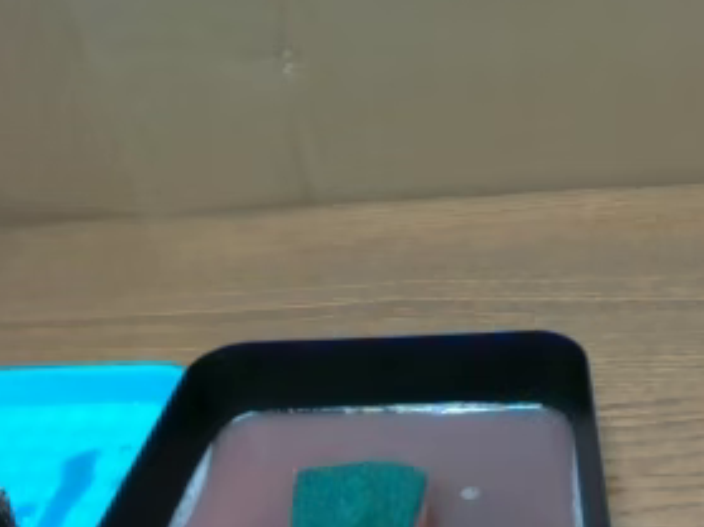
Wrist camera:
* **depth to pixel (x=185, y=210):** 27in.
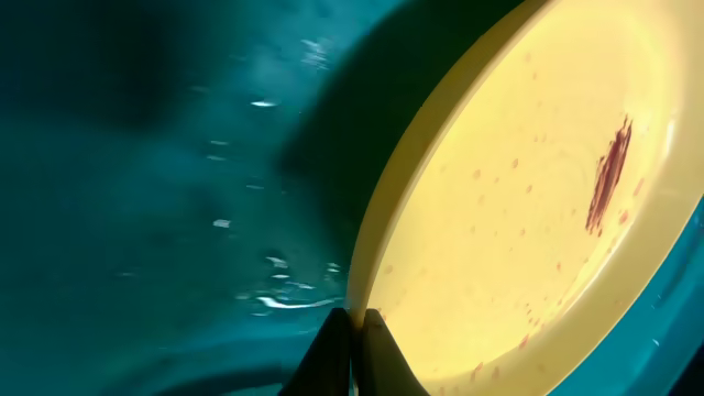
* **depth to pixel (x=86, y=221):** 4in.
